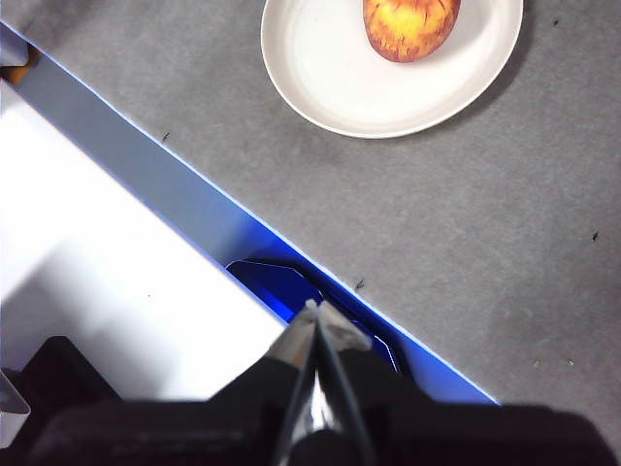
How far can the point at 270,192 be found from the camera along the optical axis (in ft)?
1.174

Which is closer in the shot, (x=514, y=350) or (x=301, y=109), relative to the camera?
(x=514, y=350)

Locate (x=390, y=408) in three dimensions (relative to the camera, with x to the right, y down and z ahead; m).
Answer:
(0.010, 0.025, 0.061)

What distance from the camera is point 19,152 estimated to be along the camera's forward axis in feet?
1.401

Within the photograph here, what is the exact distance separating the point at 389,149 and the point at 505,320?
0.493ft

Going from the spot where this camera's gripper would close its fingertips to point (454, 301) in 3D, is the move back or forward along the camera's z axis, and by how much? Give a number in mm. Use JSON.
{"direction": "forward", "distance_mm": 176}

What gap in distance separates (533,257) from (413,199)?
3.59 inches

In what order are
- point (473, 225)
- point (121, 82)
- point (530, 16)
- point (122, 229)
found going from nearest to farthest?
point (473, 225)
point (530, 16)
point (122, 229)
point (121, 82)

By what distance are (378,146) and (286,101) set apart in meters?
0.082

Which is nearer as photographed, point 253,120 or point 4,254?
point 253,120

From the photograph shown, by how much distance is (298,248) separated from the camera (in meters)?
0.343

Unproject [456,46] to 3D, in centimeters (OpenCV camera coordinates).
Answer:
(10.8, -14.5, 34.4)

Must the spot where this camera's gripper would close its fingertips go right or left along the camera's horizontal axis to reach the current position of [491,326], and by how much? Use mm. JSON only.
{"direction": "right", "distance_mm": 119}

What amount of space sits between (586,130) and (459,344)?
0.576ft

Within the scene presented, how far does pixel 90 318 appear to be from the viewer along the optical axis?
0.373 m

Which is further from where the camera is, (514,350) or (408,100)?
(408,100)

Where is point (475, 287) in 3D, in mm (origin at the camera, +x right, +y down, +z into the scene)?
(111, 40, 308)

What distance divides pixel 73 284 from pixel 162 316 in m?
0.092

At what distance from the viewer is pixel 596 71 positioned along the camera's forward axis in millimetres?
317

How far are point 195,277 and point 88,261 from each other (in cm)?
10.3

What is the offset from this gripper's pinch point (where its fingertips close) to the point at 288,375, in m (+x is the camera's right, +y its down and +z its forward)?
(-0.006, 0.003, -0.044)

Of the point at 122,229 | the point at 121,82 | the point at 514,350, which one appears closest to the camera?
the point at 514,350

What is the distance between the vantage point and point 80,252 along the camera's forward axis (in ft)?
1.271

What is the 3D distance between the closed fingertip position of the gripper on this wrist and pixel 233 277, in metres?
0.233

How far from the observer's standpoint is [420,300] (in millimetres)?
315

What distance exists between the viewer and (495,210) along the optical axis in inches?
12.40

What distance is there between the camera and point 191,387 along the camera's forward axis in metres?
0.342
